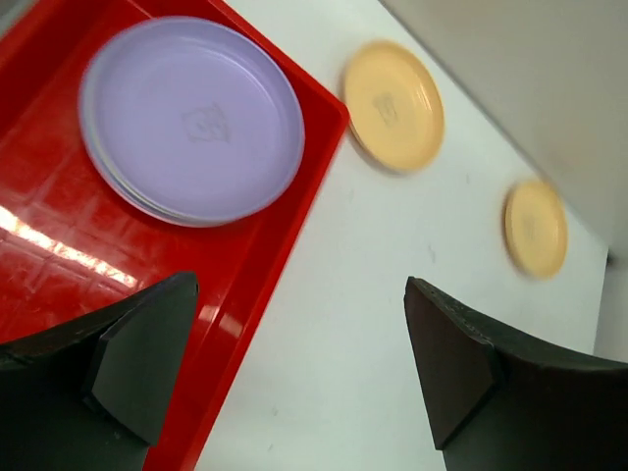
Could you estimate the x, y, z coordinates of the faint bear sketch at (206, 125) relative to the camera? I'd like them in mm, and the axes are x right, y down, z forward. -109, -116, 390
